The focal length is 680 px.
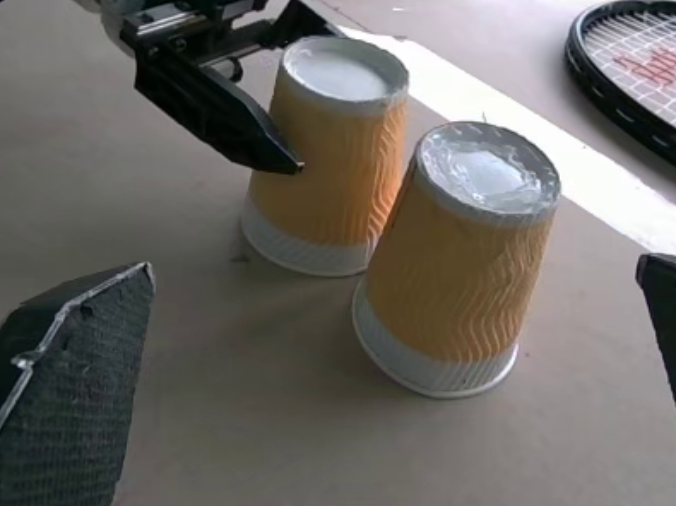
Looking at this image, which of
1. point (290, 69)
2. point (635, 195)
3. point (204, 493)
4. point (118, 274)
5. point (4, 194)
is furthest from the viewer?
point (635, 195)

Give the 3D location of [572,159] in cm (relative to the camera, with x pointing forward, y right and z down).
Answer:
(37.6, 13.1, -5.2)

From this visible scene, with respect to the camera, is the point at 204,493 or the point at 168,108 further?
the point at 168,108

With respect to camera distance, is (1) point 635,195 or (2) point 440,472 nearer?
(2) point 440,472

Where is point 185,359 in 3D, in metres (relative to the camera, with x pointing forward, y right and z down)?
(0.250, -0.056, 0.039)

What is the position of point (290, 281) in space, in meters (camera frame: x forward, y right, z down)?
(0.287, -0.020, 0.012)

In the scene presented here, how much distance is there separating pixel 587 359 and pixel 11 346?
0.806 ft

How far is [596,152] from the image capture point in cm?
38.3

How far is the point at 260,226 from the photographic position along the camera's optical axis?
0.29 m

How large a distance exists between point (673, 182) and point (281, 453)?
0.893 feet

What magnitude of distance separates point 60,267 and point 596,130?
30.6 centimetres

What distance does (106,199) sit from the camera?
0.998 ft

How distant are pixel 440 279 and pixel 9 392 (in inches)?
7.16

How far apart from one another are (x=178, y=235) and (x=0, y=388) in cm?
23.4

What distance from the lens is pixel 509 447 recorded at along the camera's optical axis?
24.2 centimetres

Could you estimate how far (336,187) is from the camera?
268mm

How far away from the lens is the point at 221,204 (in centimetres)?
31.4

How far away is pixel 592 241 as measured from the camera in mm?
326

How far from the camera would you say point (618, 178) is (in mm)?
367

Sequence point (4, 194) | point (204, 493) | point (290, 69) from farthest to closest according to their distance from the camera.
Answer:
1. point (4, 194)
2. point (290, 69)
3. point (204, 493)

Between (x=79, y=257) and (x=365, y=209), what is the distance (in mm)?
119

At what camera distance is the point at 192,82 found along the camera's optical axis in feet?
0.83

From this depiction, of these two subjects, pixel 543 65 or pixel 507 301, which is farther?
pixel 543 65
